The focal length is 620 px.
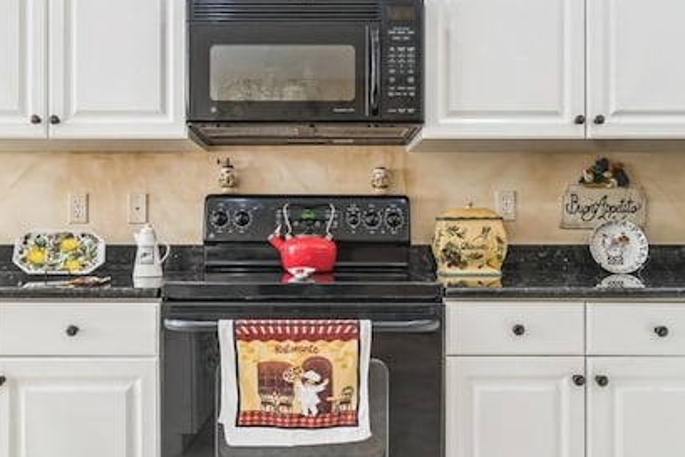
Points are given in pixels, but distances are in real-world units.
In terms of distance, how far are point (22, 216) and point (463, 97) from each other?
1.61 metres

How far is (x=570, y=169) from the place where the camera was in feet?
7.60

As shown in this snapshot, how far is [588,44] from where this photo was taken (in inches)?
76.6

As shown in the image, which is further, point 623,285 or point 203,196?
point 203,196

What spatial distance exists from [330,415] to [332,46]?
3.53 ft

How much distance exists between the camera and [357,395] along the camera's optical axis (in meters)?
1.58

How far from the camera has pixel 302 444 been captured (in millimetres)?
1580

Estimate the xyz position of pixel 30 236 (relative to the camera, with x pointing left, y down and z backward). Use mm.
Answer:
(1105, 30, -2149)

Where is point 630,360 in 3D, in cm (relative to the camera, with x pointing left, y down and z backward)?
(-77, 36, -169)

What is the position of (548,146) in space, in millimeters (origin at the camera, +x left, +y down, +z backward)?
(-700, -279, -2154)

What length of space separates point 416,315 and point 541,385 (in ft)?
1.30

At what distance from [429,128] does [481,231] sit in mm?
374

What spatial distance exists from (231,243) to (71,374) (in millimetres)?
709

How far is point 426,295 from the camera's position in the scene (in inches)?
65.3

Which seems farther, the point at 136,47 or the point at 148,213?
the point at 148,213

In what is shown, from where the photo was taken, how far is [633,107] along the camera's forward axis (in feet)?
6.42

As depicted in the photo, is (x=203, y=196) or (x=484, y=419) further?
(x=203, y=196)

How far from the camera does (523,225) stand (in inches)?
90.6

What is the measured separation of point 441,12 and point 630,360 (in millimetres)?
1144

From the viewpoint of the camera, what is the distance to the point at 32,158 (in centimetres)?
224

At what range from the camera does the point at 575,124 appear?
196 cm
